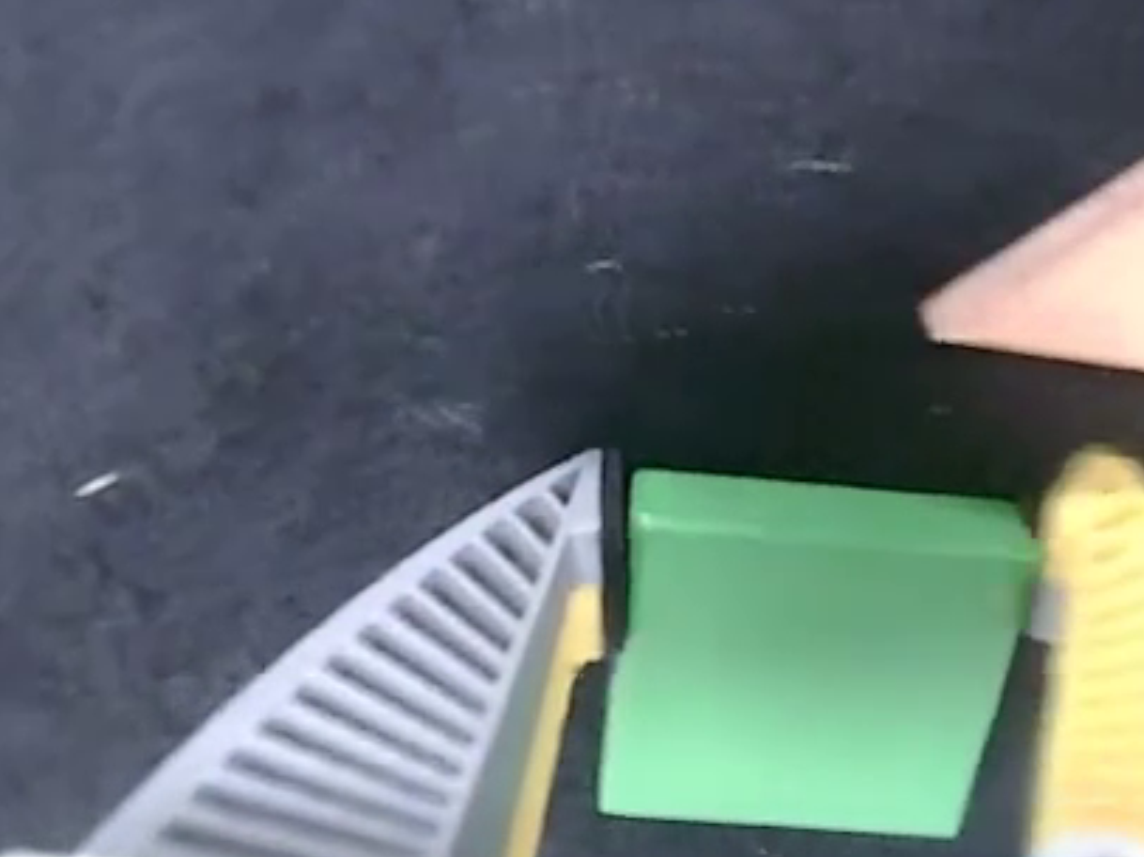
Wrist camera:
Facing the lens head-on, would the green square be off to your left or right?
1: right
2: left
2
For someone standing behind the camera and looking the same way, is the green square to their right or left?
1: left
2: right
2
